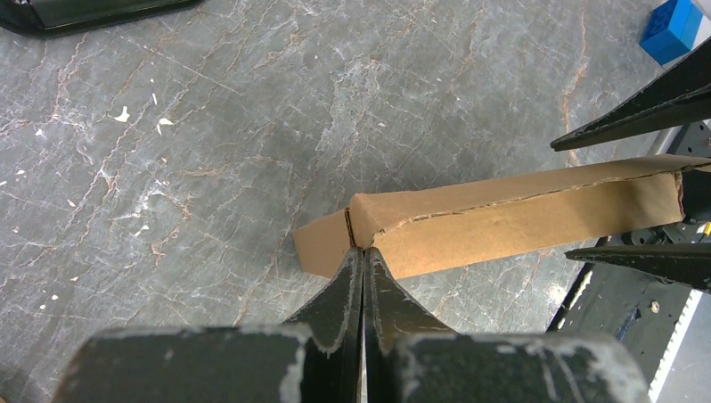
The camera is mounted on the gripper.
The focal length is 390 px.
camera to pixel <7, 171> longer than camera to pixel <705, 307>? Reply YES or NO. -> NO
Which is closer to the camera if you compare pixel <393, 218> and pixel <507, 86>? Reply in plain English. -> Pixel <393, 218> is closer.
Based on this photo, what's the distance between pixel <393, 218> and pixel <7, 171>? Reply in plain English. -> My estimate is 23.7 cm.
Quick one: depth of pixel <381, 27>? Reply in plain English. -> The depth is 33.0 cm.
